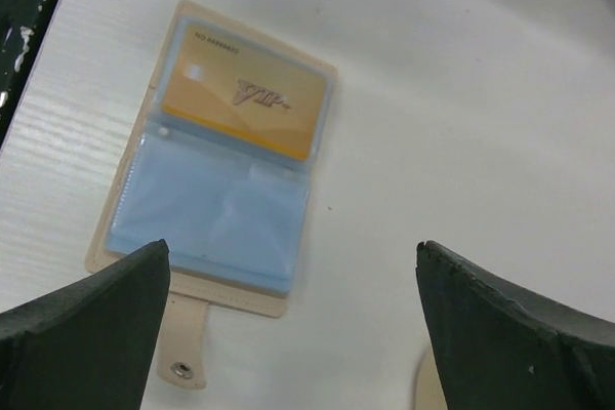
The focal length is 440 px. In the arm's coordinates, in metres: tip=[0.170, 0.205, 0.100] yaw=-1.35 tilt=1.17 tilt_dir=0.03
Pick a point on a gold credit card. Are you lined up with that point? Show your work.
Gold credit card: pixel (239, 90)
Going straight down, the gripper lands at: (224, 268)
Error right in the picture ≈ 0.003 m
Error up in the picture ≈ 0.098 m
Picture right, in the arm's axes = (cos(yaw), sin(yaw)) = (cos(-1.35), sin(-1.35)) = (0.219, -0.976)
Picture up, in the arm's axes = (-sin(yaw), cos(yaw)) = (0.976, 0.219)
Move = error right × picture right + error up × picture up = 0.003 × (0.219, -0.976) + 0.098 × (0.976, 0.219) = (0.096, 0.019) m
Goal = tip + move = (0.170, 0.205) + (0.096, 0.019) = (0.266, 0.224) m
Length of the move = √(0.096² + 0.019²) = 0.098 m
Lined up (within 0.02 m)? 0.098 ≥ 0.02, so no
